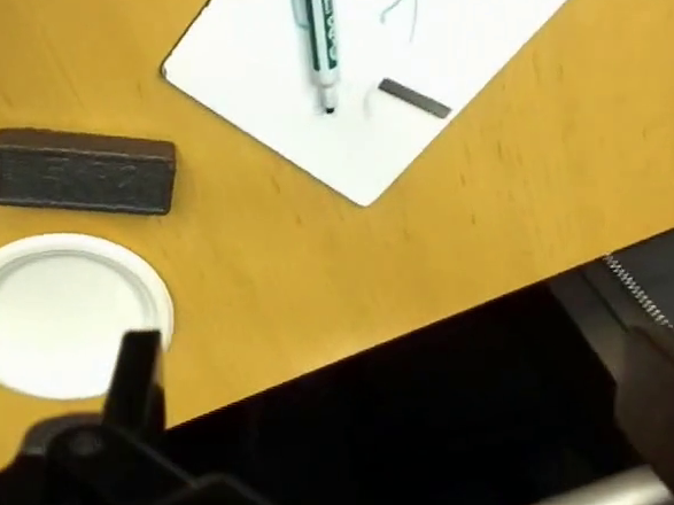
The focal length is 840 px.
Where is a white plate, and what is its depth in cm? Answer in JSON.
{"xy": [59, 290], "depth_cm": 66.7}
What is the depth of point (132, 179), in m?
0.593
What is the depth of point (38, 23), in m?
0.545
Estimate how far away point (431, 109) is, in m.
0.609
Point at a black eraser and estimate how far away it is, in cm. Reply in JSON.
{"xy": [64, 170], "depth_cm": 58.3}
